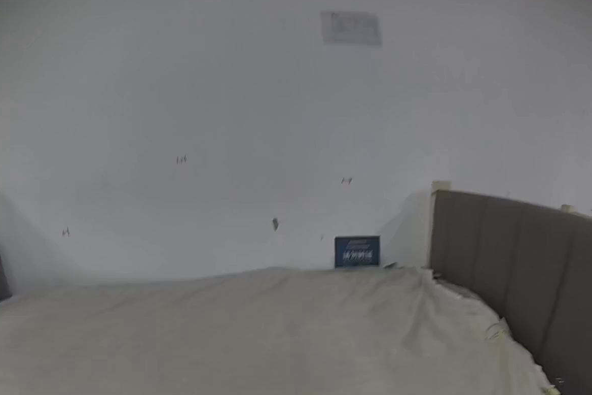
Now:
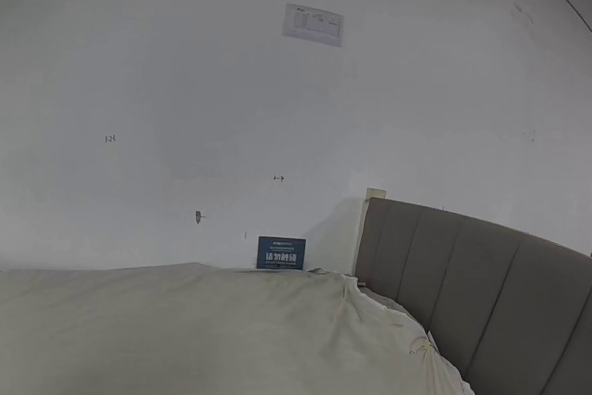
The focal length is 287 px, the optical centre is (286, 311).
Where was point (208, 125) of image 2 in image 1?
[272, 137]
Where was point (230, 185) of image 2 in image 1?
[301, 191]
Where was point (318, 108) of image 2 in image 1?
[373, 108]
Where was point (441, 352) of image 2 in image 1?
[515, 337]
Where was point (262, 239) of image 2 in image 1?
[338, 240]
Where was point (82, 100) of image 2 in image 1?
[147, 127]
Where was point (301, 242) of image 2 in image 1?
[376, 239]
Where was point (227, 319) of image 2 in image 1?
[314, 317]
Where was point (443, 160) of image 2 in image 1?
[501, 144]
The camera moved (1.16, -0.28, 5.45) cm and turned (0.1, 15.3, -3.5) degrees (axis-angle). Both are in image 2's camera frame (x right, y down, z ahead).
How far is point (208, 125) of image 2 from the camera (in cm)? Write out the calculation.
Match in image 1: (272, 137)
Lens distortion: too large to triangulate
Depth by eye ≈ 81.9 cm
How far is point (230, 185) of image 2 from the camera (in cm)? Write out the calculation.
Match in image 1: (301, 191)
Lens distortion: too large to triangulate
Depth by eye ≈ 92.6 cm
